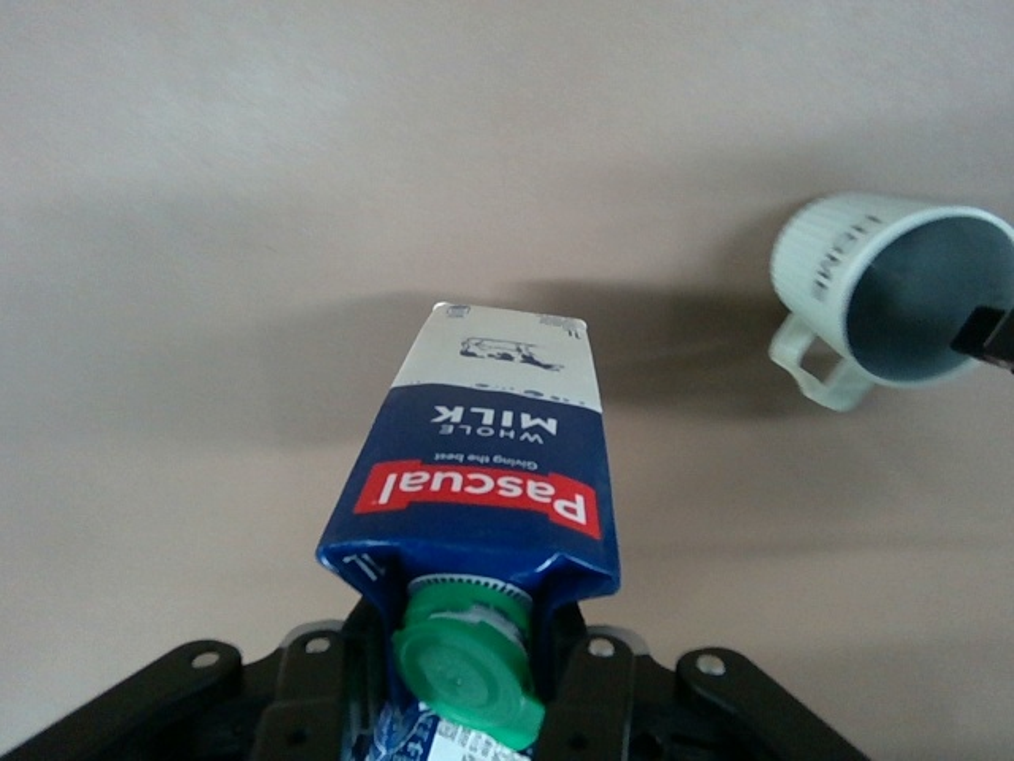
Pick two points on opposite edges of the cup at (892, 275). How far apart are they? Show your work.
Physical span ≈ 9.1 cm
Opposite edges: (892, 197), (892, 386)
Span in the image = 386 - 197 = 189 px
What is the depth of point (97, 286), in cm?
38.6
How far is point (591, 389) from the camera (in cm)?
20.4
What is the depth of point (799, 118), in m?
0.332
